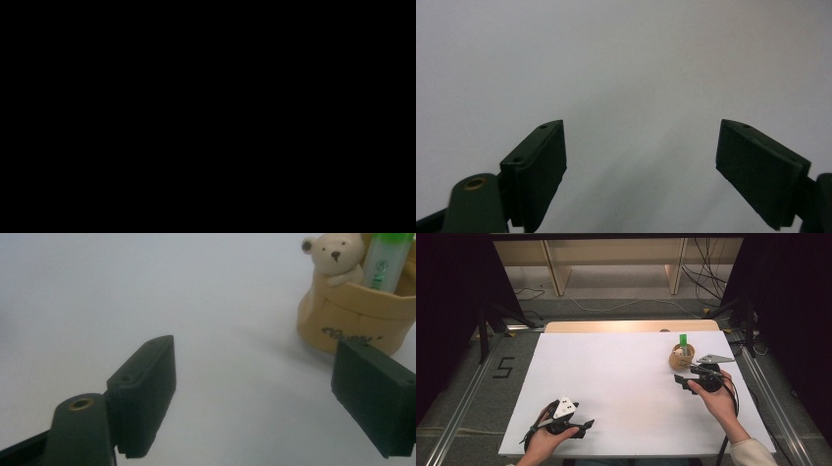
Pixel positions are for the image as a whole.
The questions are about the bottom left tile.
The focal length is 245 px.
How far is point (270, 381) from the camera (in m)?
0.202
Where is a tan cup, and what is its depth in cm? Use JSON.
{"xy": [375, 305], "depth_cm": 14.9}
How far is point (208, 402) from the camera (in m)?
0.198
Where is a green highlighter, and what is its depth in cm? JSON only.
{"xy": [394, 244], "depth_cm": 16.0}
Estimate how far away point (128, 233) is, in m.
0.366
